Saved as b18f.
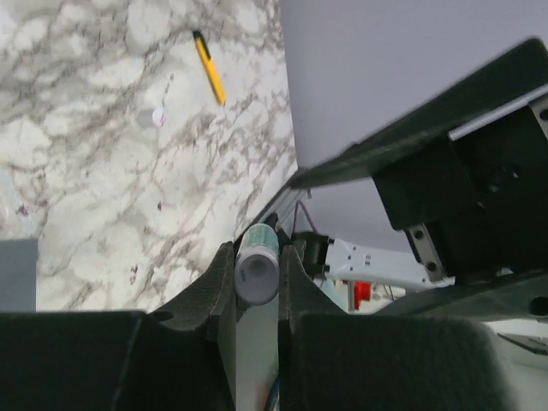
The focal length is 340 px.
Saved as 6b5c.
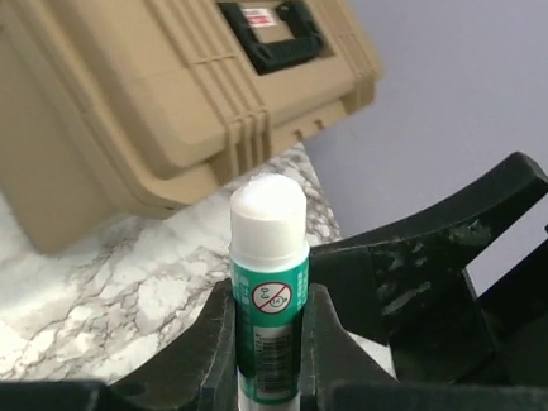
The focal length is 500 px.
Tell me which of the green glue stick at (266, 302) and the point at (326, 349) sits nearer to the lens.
the point at (326, 349)
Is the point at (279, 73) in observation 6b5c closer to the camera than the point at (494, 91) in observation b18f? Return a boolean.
false
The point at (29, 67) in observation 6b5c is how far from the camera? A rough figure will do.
roughly 35 centimeters
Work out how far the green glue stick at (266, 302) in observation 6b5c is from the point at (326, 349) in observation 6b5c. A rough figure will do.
roughly 3 centimeters
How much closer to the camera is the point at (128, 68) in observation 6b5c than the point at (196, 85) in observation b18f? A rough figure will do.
14 centimeters
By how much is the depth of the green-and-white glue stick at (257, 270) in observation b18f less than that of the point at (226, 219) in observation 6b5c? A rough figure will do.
52 centimeters
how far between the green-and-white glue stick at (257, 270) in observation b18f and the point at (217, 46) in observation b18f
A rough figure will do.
roughly 45 centimeters
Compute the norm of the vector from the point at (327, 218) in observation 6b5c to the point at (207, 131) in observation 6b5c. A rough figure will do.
roughly 50 centimeters
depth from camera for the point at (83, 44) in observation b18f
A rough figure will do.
roughly 30 centimeters
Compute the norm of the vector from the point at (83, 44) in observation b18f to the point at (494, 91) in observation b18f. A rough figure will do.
roughly 33 centimeters
